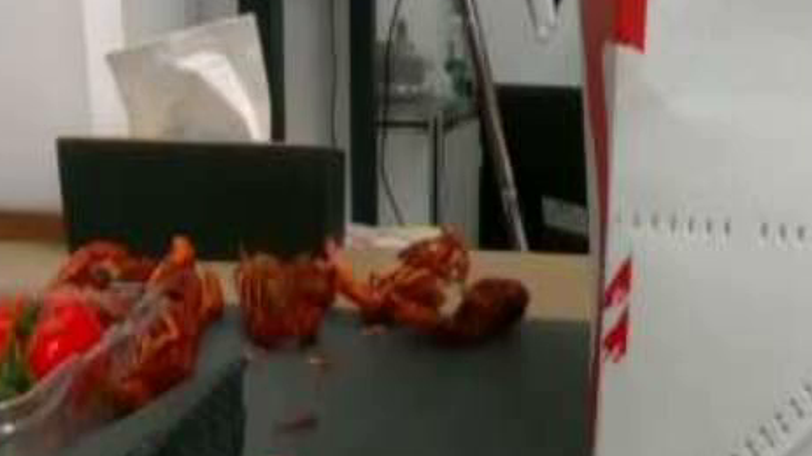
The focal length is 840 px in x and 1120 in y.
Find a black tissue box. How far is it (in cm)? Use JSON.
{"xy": [242, 197], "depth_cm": 74.9}
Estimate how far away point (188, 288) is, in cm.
52.2
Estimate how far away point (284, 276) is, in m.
0.56
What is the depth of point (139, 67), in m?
0.74
